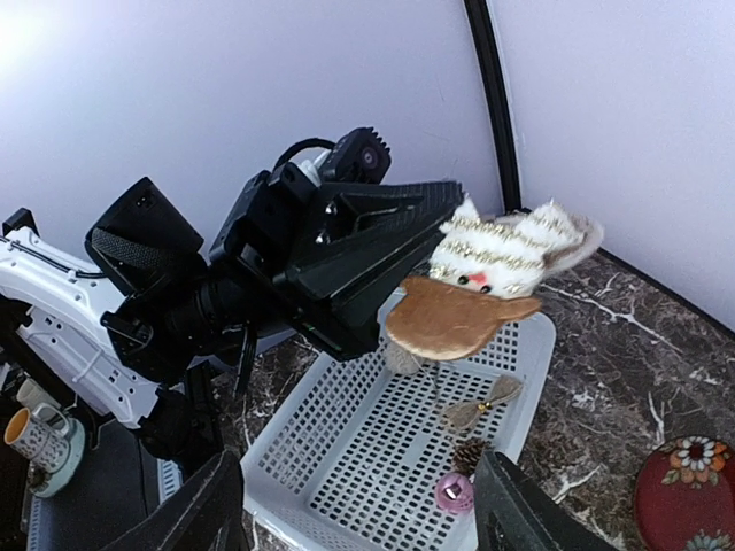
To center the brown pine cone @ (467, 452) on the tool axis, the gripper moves 120 mm right and 255 mm down.
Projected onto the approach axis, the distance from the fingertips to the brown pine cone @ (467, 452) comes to 207 mm.
